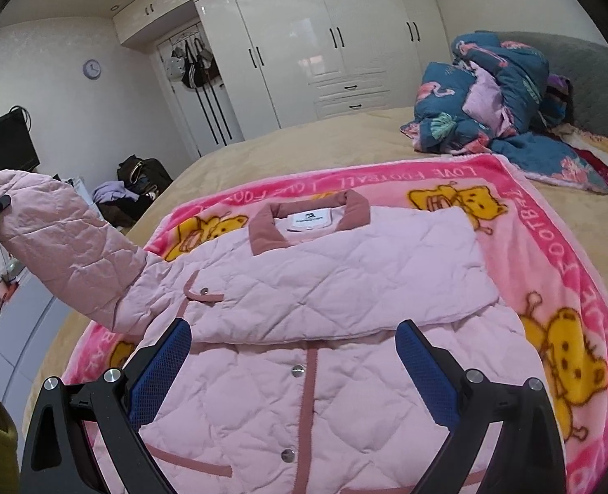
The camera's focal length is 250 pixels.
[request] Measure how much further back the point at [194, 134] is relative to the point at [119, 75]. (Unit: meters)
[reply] ~1.26 m
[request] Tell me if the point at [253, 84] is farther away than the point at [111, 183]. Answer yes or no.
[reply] yes
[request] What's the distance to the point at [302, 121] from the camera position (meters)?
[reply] ~2.34 m
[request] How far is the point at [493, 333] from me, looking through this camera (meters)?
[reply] ~0.21 m
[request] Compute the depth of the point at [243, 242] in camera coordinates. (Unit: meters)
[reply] ~0.48 m
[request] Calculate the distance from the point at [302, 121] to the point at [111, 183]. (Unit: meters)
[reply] ~1.85 m
